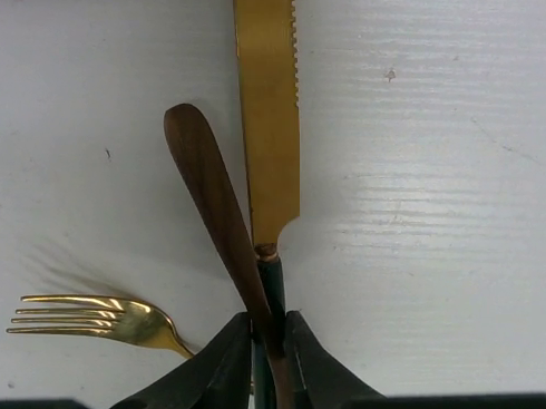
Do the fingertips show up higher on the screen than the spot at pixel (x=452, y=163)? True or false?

False.

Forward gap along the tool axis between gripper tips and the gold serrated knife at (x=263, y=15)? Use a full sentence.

Along the tool axis, the gold serrated knife at (x=263, y=15) sits beyond the tool tip by 3.0 centimetres.

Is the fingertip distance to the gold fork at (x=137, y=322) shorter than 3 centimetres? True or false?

false

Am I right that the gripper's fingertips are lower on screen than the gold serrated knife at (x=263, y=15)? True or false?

True.

